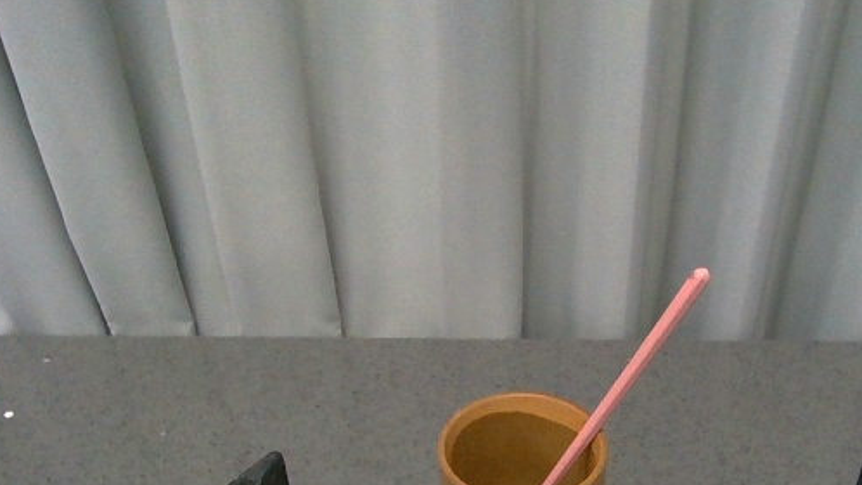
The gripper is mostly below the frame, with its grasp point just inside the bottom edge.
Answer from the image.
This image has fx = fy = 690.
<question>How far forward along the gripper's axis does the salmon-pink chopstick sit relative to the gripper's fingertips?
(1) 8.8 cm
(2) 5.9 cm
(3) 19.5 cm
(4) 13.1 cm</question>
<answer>(3) 19.5 cm</answer>
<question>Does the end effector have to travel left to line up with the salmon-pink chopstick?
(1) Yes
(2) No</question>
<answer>(2) No</answer>
